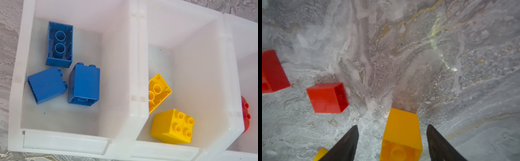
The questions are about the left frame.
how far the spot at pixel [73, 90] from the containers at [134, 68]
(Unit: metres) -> About 0.07 m.
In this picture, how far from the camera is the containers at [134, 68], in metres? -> Its depth is about 0.21 m.
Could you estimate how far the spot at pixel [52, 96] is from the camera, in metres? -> About 0.22 m.
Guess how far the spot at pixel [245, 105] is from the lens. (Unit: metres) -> The depth is 0.37 m.
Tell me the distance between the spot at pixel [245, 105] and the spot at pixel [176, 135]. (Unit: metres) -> Just about 0.16 m.
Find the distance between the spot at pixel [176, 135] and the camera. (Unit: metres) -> I'd say 0.26 m.
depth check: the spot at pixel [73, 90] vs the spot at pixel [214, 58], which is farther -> The spot at pixel [214, 58] is the farther one.
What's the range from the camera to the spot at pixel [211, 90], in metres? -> Its depth is about 0.28 m.
